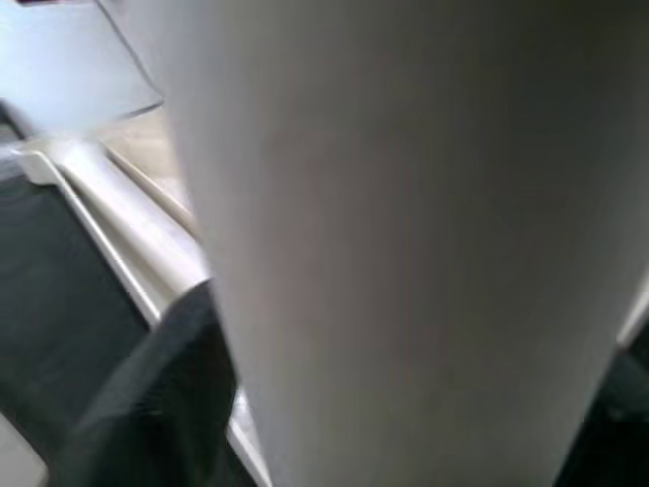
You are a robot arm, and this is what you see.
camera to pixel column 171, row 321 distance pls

2.7 in

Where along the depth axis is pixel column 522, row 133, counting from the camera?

1.8 in

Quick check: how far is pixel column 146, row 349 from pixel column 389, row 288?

1.6 in

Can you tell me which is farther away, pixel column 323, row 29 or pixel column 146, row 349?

pixel column 146, row 349

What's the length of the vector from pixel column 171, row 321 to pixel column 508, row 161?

2.2 in

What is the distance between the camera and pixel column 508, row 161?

1.8 in

